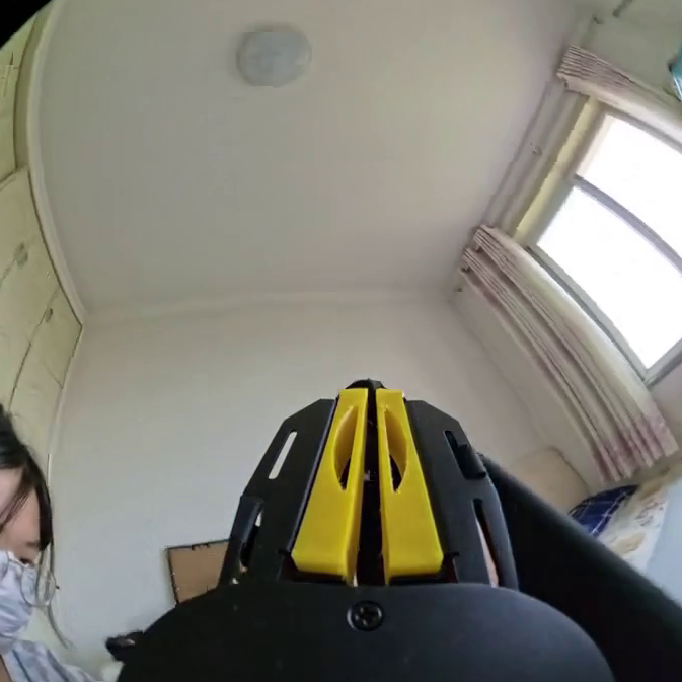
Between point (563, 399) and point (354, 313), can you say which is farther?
point (354, 313)

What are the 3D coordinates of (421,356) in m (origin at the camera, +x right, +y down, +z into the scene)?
(0.698, 0.121, 2.446)

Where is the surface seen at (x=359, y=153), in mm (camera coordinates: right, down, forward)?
(96, -1348, 1856)

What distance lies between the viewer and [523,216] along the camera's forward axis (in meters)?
2.220

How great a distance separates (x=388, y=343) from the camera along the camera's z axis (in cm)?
248.5

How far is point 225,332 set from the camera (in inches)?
88.23

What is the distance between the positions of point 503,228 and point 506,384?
1530 mm

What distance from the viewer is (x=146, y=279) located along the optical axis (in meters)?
2.003

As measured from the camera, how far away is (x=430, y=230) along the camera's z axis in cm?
252.0

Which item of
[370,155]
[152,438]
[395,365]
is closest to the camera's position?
[152,438]

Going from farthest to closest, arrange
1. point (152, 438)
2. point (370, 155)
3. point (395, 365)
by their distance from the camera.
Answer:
point (395, 365) > point (370, 155) > point (152, 438)

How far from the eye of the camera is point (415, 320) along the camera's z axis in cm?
279.5

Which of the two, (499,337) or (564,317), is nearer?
(564,317)

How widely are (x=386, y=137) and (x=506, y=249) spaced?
4.655 ft

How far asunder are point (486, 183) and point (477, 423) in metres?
2.137

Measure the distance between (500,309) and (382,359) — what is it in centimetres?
124.5

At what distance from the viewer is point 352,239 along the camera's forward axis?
2.398 meters

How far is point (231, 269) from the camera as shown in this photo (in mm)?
2243

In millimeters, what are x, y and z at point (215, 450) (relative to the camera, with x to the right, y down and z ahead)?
(-789, 636, 1591)

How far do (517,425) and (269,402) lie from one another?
2.055 metres

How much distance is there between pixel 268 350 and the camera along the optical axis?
2.198m

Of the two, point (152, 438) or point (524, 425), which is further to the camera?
point (524, 425)

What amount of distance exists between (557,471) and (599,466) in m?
0.362
